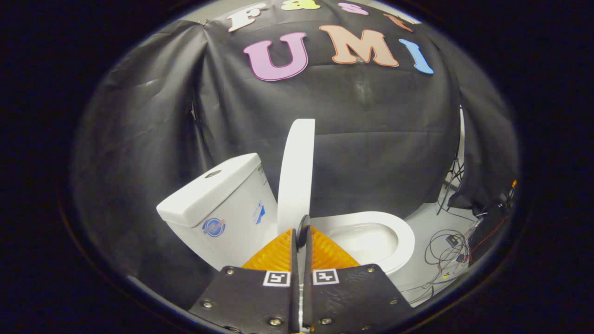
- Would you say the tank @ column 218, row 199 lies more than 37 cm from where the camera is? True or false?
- False
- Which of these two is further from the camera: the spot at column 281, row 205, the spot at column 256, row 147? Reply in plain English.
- Of the spot at column 281, row 205 and the spot at column 256, row 147, the more remote from the camera is the spot at column 256, row 147.
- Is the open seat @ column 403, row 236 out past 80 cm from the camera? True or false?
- False
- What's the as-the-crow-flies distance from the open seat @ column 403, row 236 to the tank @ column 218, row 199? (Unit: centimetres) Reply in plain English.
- The distance separating the open seat @ column 403, row 236 and the tank @ column 218, row 199 is roughly 53.1 cm.
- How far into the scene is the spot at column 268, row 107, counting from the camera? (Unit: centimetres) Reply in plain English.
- Measured from the camera, the spot at column 268, row 107 is 65.2 cm away.
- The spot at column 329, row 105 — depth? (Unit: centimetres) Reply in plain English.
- Along the camera's viewing axis, the spot at column 329, row 105 is 62.5 cm out.
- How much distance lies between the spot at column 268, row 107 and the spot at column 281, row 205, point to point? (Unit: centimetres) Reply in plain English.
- The segment joining the spot at column 268, row 107 and the spot at column 281, row 205 has a length of 66.4 cm.
